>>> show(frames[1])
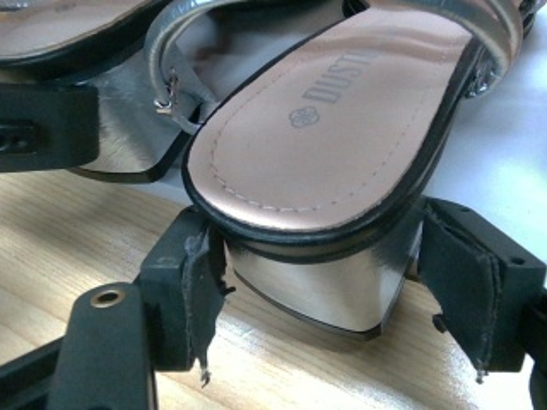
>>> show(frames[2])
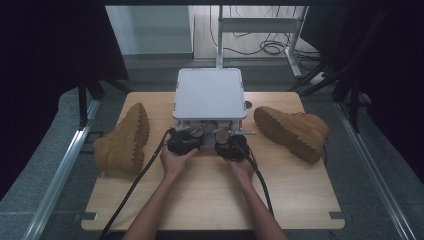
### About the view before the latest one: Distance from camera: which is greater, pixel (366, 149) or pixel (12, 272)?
pixel (12, 272)

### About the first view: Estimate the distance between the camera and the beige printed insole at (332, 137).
6.7 cm

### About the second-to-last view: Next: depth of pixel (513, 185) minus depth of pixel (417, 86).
4.5 cm

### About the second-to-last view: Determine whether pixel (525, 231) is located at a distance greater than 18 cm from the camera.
nope

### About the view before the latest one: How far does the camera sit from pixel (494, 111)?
13.5 cm

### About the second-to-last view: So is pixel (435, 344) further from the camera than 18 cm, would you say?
nope

